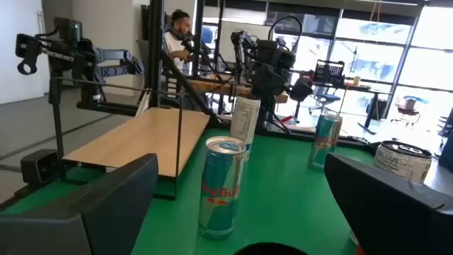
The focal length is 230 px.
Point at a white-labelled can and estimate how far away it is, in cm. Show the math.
Pixel: (248, 103)
Opposite edges: (231, 124), (255, 129)
Apparent span = √((255 − 231)² + (129 − 124)²) = 25 px
True span ≈ 5.7 cm
Distance = focal length × true span ÷ apparent span = 230 × 5.7 ÷ 25 = 52.4 cm
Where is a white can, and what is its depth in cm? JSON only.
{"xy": [403, 159], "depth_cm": 27.7}
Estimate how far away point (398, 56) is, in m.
3.635
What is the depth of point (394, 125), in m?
3.478
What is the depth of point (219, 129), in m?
0.751
